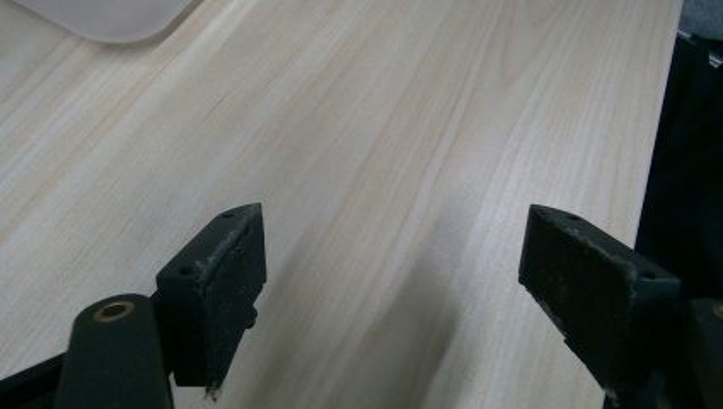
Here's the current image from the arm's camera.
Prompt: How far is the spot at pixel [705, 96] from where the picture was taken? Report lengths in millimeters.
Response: around 263 mm

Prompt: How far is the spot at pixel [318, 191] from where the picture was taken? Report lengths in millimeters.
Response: around 132 mm

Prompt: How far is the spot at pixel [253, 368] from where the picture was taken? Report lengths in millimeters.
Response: around 111 mm

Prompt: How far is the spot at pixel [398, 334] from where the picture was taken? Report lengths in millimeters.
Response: around 120 mm

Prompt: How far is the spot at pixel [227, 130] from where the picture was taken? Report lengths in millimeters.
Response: around 135 mm

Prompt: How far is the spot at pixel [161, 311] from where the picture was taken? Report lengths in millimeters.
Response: around 63 mm

